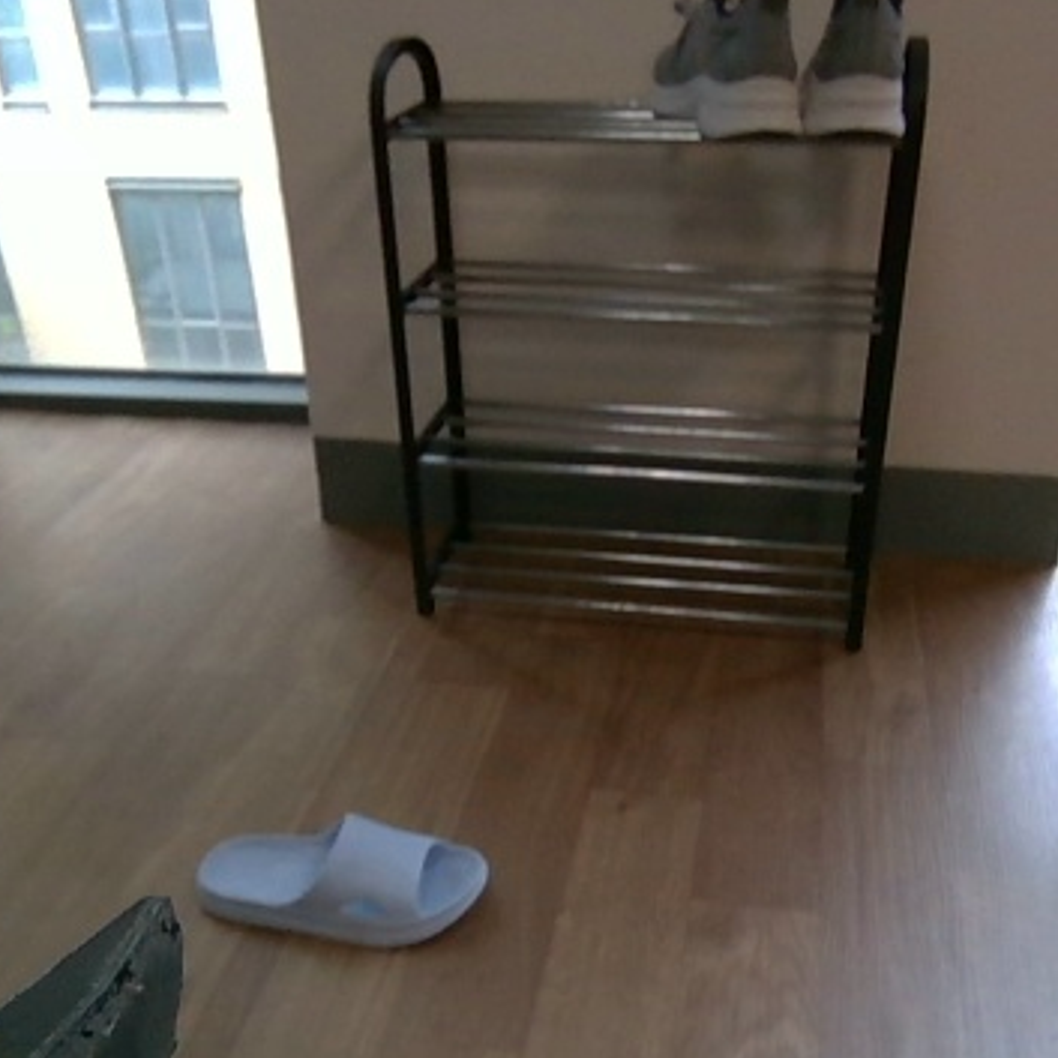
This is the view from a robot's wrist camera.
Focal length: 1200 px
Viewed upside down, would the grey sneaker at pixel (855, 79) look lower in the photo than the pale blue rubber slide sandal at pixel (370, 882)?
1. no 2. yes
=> 2
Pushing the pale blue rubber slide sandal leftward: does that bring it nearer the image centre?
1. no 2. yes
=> 1
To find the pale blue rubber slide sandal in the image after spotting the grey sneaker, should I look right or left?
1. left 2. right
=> 1
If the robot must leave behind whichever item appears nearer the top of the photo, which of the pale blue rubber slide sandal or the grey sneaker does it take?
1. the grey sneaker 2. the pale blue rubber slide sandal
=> 2
